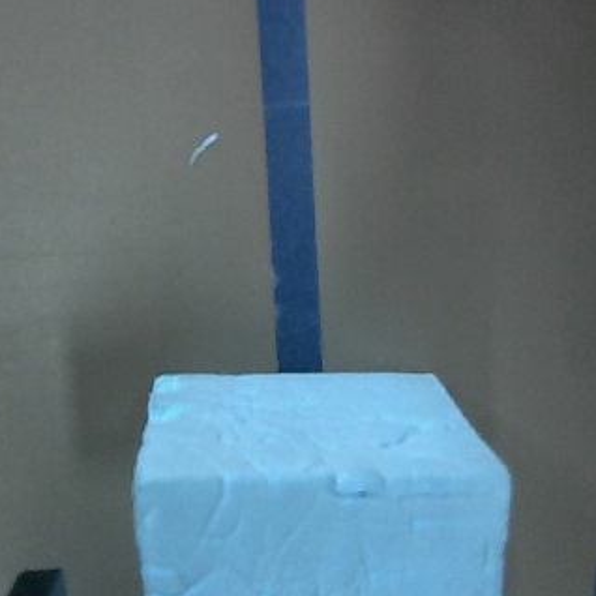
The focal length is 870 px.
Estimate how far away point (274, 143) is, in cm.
16.2
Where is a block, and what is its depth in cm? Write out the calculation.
Location: (321, 512)
Endpoints: (139, 546), (503, 546)
Size in the image = 503 − 139 = 364 px
Actual size ≈ 5.2 cm
Depth = focal length × actual size ÷ size in the image = 870 × 5.2 ÷ 364 = 12.4 cm
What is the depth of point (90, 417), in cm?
17.0
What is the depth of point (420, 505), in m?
0.12
